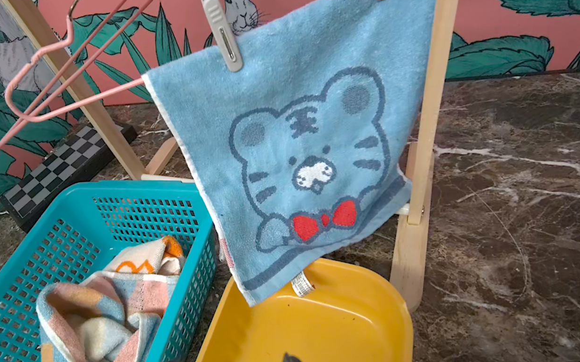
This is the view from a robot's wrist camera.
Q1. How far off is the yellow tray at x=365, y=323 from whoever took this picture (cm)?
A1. 31.9 cm

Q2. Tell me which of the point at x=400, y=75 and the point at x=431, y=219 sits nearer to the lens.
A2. the point at x=400, y=75

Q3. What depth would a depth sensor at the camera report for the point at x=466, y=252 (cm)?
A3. 35.8 cm

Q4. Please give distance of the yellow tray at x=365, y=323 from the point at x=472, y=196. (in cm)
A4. 18.7 cm

